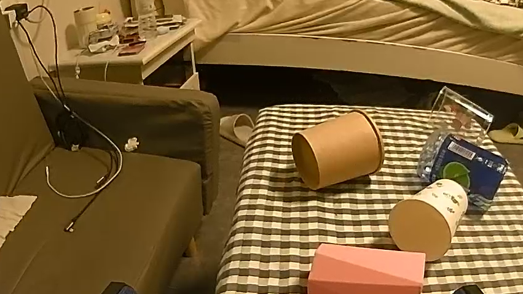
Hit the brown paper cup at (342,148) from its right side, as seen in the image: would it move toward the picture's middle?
yes

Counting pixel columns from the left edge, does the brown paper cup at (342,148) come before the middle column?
no

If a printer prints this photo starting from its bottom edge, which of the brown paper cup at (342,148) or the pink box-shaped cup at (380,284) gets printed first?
the pink box-shaped cup

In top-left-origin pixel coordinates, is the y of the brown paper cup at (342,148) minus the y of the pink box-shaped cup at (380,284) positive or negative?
negative

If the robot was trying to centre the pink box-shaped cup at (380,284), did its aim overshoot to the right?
no

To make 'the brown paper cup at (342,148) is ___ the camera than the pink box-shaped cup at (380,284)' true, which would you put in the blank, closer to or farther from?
farther from

